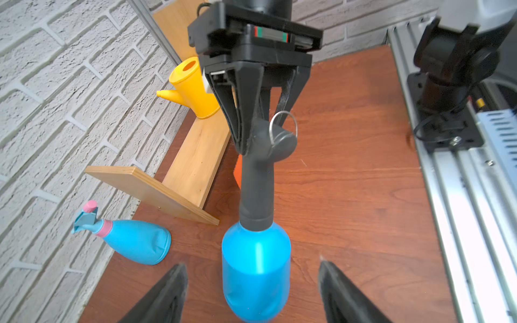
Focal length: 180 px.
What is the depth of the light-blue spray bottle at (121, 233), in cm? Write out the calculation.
Real span ≈ 18.8 cm
Edges: (77, 216), (168, 251)
Span in the image = √((168 - 77)² + (251 - 216)²) = 97 px
Distance from the camera = focal length × real span / span in the image = 180 × 18.8 / 97 = 34.9 cm
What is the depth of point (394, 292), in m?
0.252
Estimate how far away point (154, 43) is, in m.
0.669
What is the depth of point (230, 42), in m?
0.136
